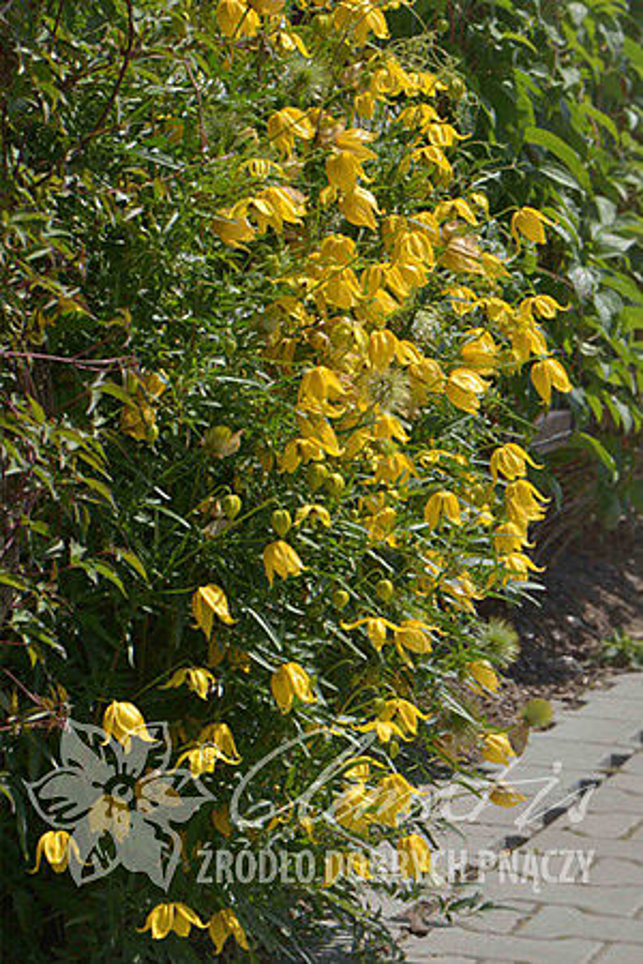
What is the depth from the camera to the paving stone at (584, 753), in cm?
457.8
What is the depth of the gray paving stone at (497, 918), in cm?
339.9
